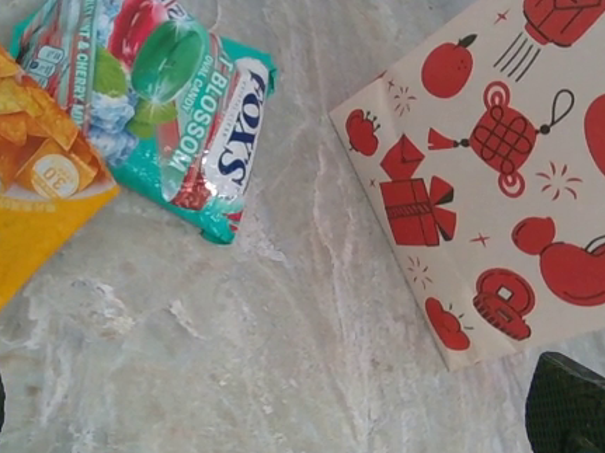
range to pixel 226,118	30.0 centimeters
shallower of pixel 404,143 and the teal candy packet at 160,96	The teal candy packet at 160,96
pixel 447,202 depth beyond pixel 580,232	5.1 centimeters
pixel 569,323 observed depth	33.3 centimeters
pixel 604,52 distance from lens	27.1 centimeters
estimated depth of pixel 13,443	21.0 centimeters
